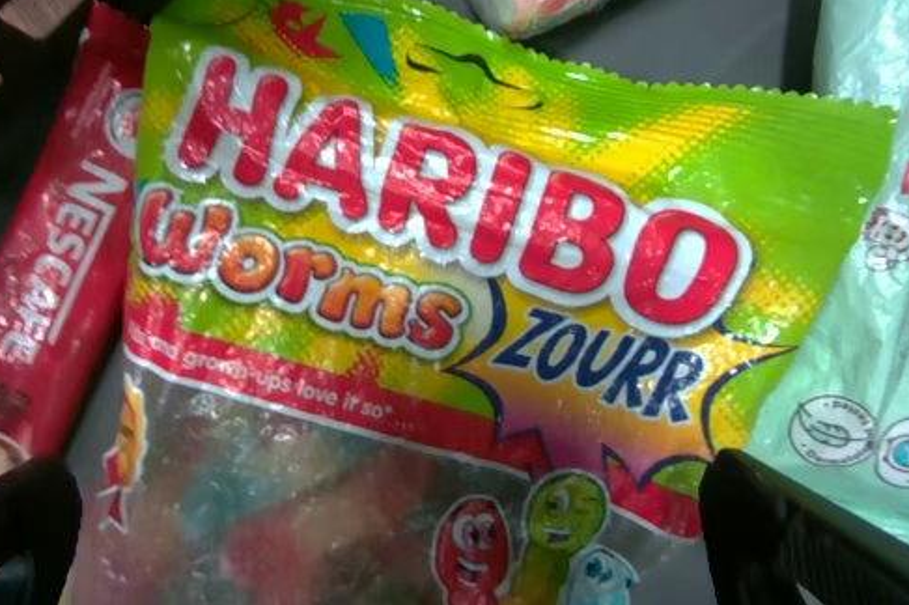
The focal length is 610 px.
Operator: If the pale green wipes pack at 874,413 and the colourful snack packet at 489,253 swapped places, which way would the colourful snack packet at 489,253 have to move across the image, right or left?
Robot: right
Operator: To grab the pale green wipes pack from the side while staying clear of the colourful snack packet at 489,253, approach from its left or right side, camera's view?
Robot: right
